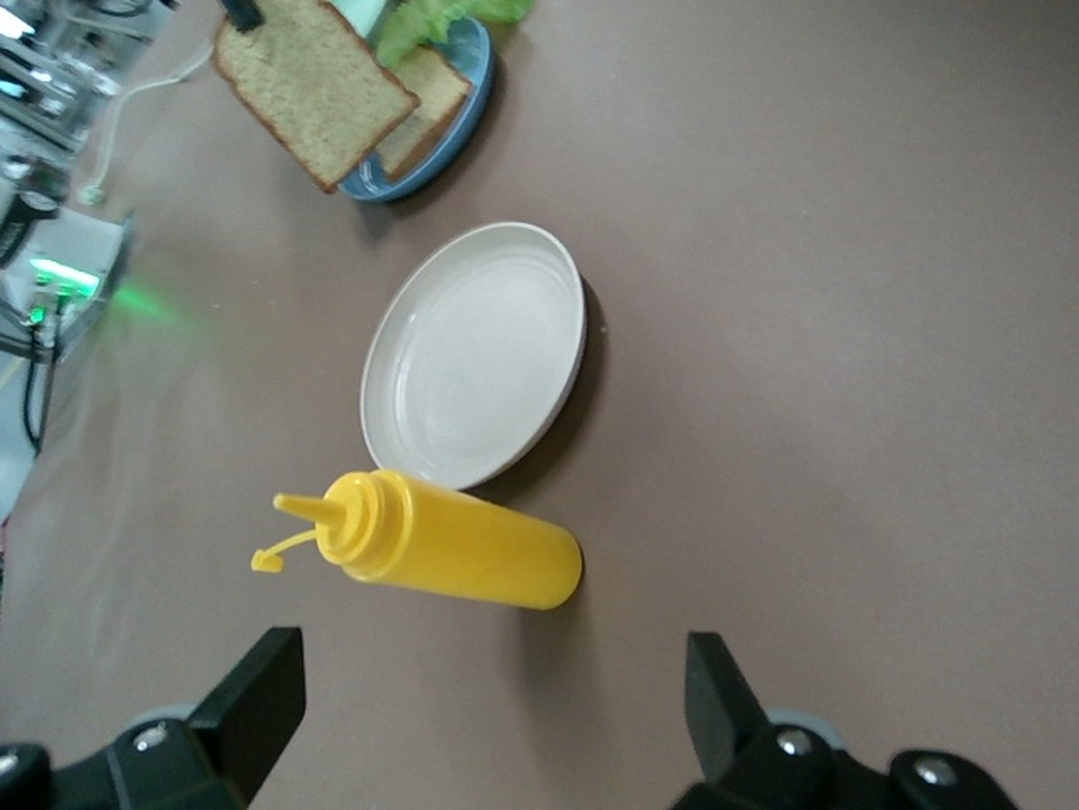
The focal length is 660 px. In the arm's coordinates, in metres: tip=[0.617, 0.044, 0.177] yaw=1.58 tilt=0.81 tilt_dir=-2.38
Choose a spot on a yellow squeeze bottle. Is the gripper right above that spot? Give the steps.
Yellow squeeze bottle: at (391, 527)
Where the gripper would land: (743, 672)
Gap right in the image ≈ -0.086 m
Gap up in the image ≈ 0.052 m
Image right, in the arm's axes = (cos(yaw), sin(yaw)) = (cos(1.58), sin(1.58)) = (-0.009, 1.000)
Image up, in the arm's axes = (-sin(yaw), cos(yaw)) = (-1.000, -0.009)
Move = gap right × image right + gap up × image up = -0.086 × (-0.009, 1.000) + 0.052 × (-1.000, -0.009) = (-0.051, -0.086) m
Target = tip + move = (0.617, 0.044) + (-0.051, -0.086) = (0.566, -0.042) m
Distance to move = √((-0.051)² + (-0.086)²) = 0.100 m
Lined up (within 0.02 m)? 0.100 ≥ 0.02, so no
